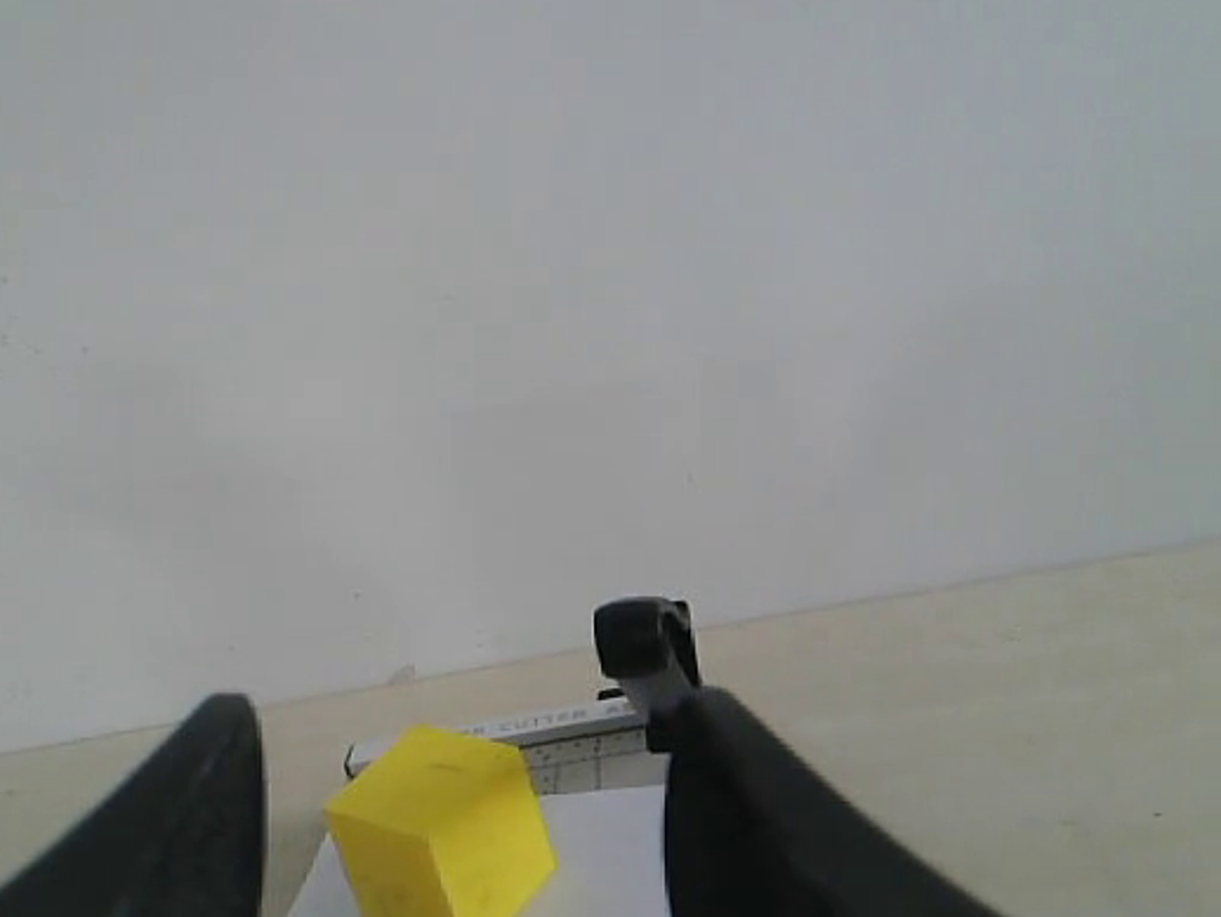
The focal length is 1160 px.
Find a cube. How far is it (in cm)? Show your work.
Location: (439, 830)
Edge pixels: (350, 880), (541, 810)
Size in pixels = √((541 − 350)² + (880 − 810)²) = 203 px
Physical size ≈ 8.4 cm
Depth = focal length × physical size ÷ size in pixels = 1160 × 8.4 ÷ 203 = 48.0 cm
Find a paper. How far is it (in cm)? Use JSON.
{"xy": [602, 911], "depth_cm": 46.8}
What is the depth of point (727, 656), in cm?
69.7
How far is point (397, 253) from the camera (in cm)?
67.1
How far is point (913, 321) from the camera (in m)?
0.65
